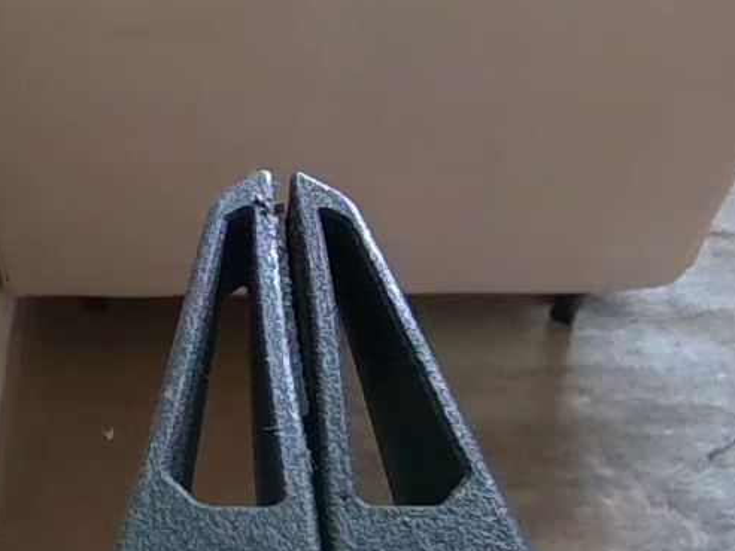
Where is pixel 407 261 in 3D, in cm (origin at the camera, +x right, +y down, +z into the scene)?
(4.1, -1.6, 117.5)

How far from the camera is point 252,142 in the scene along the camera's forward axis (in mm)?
1001

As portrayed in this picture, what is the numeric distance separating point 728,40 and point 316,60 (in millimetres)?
387

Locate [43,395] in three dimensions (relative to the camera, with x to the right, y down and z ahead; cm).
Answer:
(-42.6, 15.9, 123.2)

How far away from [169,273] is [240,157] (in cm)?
20.5

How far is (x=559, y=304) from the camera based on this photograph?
1400 mm

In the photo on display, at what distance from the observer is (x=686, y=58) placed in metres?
0.992

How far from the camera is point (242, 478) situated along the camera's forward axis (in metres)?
1.185

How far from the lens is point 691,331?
1427 mm

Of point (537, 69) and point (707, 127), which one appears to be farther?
point (707, 127)

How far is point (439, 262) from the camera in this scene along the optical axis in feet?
3.886

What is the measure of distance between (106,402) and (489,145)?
23.09 inches

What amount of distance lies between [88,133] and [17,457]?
0.454 meters

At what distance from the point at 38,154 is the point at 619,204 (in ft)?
2.097

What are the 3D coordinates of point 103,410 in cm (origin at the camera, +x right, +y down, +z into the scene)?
(-34.5, 17.7, 123.2)

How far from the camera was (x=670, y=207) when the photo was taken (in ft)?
3.797

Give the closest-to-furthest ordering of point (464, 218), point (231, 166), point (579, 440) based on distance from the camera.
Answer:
point (231, 166) < point (464, 218) < point (579, 440)

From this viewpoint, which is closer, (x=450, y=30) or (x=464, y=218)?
(x=450, y=30)

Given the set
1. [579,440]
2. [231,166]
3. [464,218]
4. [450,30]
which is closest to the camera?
[450,30]

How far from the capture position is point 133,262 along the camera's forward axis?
112.1 cm

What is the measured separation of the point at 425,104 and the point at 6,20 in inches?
16.32

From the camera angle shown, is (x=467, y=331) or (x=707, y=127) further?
(x=467, y=331)

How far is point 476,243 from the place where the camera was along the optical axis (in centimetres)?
116.8
